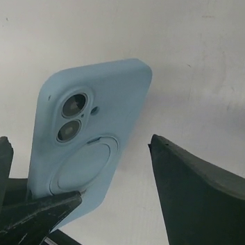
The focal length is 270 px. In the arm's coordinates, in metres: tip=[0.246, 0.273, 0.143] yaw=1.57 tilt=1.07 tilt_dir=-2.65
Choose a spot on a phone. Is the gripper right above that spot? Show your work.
Phone: at (90, 127)
Where the gripper would land: (119, 136)
Error right in the image ~ -0.002 m
Error up in the image ~ 0.007 m
Image right, in the arm's axes = (cos(yaw), sin(yaw)) = (cos(1.57), sin(1.57)) = (0.001, 1.000)
Image up, in the arm's axes = (-sin(yaw), cos(yaw)) = (-1.000, 0.001)
Move = error right * image right + error up * image up = -0.002 * (0.001, 1.000) + 0.007 * (-1.000, 0.001) = (-0.007, -0.002) m
Target = tip + move = (0.246, 0.273) + (-0.007, -0.002) = (0.239, 0.271) m
Length of the move = sqrt((-0.007)**2 + (-0.002)**2) = 0.007 m
Lined up (within 0.02 m)? 0.007 < 0.02, so yes
